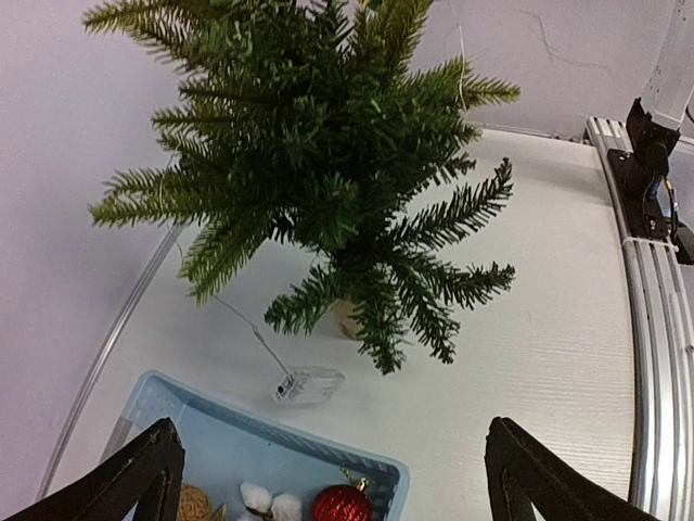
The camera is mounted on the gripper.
| the spot at (x=345, y=206) camera distance | 17.5 cm |
| the spot at (x=598, y=62) camera distance | 48.1 cm |
| the spot at (x=334, y=345) camera distance | 43.2 cm |
| the spot at (x=602, y=35) camera distance | 44.0 cm |
| the spot at (x=532, y=473) camera distance | 6.6 cm |
